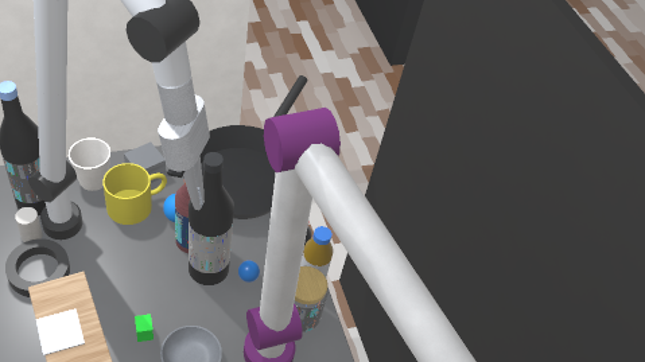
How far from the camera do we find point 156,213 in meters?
1.378

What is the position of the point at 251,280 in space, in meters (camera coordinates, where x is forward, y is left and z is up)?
(1.288, 0.129, -0.180)

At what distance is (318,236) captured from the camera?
47.62 inches

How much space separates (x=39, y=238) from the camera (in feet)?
4.163

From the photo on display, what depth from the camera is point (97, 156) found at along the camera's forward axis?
1400 millimetres

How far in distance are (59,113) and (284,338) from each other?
494 millimetres

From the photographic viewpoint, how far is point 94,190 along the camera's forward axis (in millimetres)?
1390

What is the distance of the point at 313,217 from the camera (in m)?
2.320

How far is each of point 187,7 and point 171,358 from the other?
63.3 cm

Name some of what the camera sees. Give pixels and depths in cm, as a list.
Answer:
- cup [88,158]: 139.9 cm
- bowl [190,353]: 119.2 cm
- cylinder [28,224]: 124.3 cm
- mug [128,186]: 139.3 cm

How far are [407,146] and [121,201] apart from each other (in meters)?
0.637

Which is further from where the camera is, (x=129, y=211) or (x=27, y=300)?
(x=129, y=211)

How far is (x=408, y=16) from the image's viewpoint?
106.20 inches

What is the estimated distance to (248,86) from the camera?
2.682 m

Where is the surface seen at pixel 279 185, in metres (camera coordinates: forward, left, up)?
(0.886, 0.053, -0.005)

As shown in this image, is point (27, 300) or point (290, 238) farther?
point (27, 300)

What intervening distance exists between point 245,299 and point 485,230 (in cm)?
44.4
